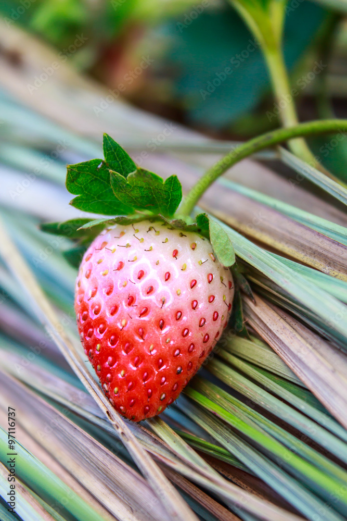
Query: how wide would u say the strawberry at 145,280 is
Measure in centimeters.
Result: It's about 2.9 cm across.
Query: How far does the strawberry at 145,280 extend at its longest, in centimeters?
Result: It's 5.0 cm long.
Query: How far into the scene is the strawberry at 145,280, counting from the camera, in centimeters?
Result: Depth: 8.6 cm.
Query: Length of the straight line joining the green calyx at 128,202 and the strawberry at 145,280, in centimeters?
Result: They're about 1.5 cm apart.
